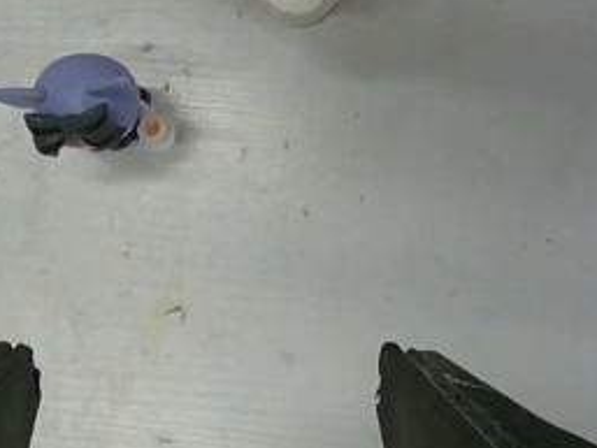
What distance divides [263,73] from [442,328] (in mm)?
114

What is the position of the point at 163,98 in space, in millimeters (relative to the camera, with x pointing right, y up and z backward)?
(-52, 48, -346)

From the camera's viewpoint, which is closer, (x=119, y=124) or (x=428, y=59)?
(x=119, y=124)

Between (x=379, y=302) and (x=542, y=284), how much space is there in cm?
5.7

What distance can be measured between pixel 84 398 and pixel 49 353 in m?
0.022

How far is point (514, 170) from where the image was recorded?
0.336m

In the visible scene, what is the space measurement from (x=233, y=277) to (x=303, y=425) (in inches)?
2.38

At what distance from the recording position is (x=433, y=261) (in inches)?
13.31

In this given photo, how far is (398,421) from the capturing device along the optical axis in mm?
141

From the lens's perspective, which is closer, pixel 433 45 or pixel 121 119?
pixel 121 119

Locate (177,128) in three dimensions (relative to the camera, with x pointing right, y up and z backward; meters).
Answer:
(-0.046, 0.036, -0.346)

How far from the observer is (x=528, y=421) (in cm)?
10.8

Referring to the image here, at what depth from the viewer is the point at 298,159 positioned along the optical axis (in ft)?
1.123

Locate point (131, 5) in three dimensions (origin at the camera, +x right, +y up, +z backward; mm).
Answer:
(-65, 85, -348)

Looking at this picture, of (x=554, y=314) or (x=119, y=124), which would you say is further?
(x=554, y=314)

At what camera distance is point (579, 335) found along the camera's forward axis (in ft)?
1.095

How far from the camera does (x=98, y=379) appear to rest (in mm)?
347

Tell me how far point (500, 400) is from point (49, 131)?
0.705ft

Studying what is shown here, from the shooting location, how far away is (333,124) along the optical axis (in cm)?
34.2

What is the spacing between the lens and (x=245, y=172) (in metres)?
0.344

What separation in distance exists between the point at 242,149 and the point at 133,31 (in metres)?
0.063
